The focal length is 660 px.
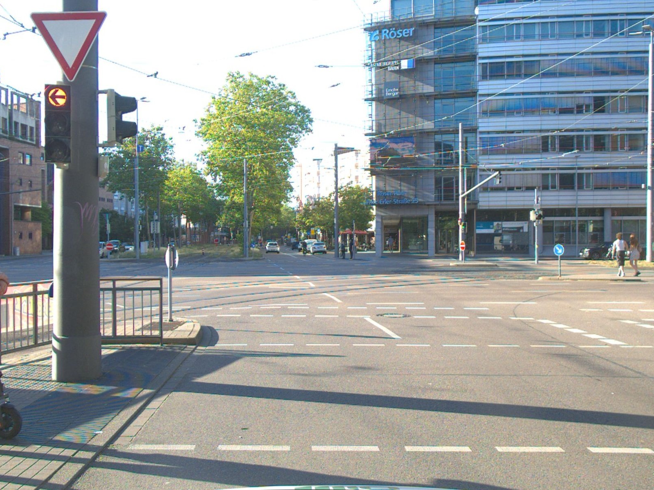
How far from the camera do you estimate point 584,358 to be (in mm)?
9133

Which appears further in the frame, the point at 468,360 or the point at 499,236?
the point at 499,236

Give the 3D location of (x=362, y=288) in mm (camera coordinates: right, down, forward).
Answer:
(1213, 1407, 22444)

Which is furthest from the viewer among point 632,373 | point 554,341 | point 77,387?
point 554,341

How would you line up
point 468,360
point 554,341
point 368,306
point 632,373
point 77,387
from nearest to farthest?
point 77,387 → point 632,373 → point 468,360 → point 554,341 → point 368,306

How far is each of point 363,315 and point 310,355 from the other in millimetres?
5224

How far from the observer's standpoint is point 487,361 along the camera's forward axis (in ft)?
28.7

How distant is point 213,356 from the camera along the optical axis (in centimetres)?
902

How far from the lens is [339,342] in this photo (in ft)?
33.7

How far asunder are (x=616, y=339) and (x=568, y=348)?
1.62 meters

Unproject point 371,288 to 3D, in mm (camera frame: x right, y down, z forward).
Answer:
(1496, 1398, 22308)

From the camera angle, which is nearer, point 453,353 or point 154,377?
point 154,377

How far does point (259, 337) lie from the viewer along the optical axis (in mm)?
10913

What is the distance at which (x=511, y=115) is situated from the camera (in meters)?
60.5

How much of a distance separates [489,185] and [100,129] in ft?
184

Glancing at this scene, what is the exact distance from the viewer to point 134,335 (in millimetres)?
9832

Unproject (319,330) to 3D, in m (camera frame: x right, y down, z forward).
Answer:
(-0.14, 1.44, 11.74)

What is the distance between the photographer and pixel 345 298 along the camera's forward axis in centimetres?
1825

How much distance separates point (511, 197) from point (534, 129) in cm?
619

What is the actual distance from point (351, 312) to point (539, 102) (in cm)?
5099

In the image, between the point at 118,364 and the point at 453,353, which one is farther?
the point at 453,353

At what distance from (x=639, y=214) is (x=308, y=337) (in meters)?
57.5

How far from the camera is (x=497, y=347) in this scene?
987 centimetres
